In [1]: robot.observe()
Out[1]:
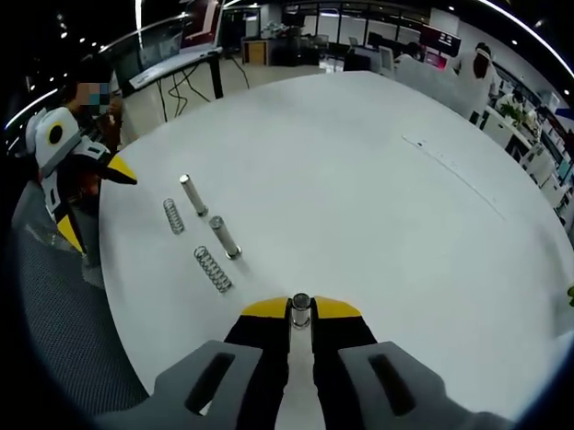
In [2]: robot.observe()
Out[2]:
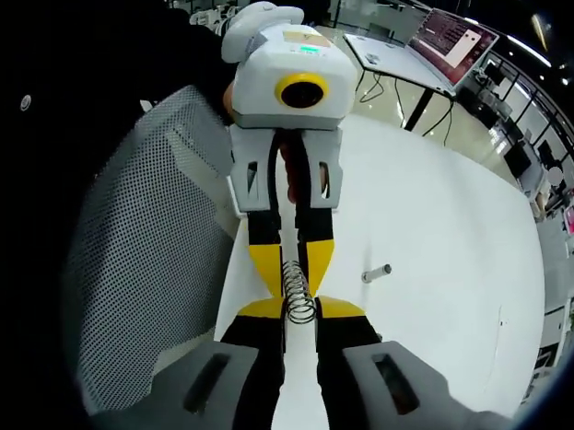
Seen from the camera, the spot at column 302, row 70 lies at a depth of 0.073 m.
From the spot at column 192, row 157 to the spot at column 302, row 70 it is 0.175 m.
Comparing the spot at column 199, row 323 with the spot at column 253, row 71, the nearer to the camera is the spot at column 253, row 71.
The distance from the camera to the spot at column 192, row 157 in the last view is 0.202 m.
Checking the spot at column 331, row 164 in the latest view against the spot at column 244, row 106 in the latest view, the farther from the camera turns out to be the spot at column 331, row 164 in the latest view.
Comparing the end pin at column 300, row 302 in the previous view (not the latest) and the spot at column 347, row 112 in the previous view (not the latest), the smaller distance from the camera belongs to the end pin at column 300, row 302 in the previous view (not the latest).
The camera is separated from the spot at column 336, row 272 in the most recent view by 0.243 m.
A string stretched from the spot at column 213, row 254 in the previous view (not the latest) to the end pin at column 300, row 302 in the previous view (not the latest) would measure 0.118 m.
